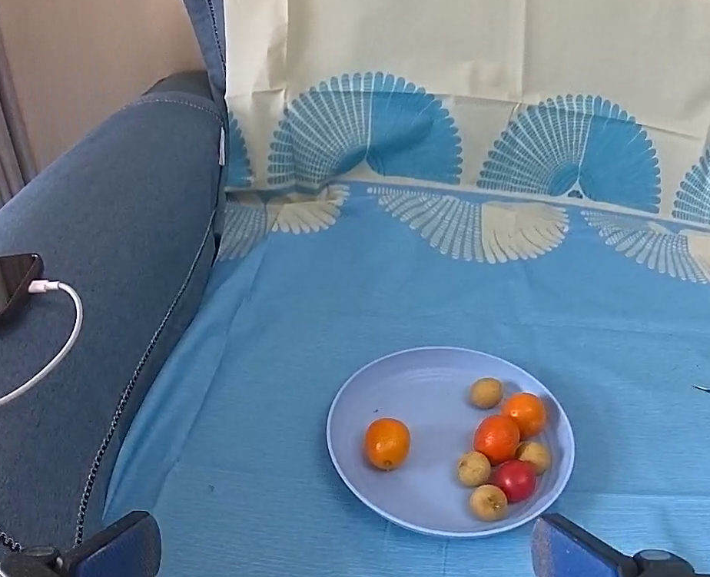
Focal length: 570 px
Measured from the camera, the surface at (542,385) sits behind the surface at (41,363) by 17.5 cm.
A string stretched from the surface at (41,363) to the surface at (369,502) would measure 24.0 cm.
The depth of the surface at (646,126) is 71.6 cm.
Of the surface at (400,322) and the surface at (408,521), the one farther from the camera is the surface at (400,322).
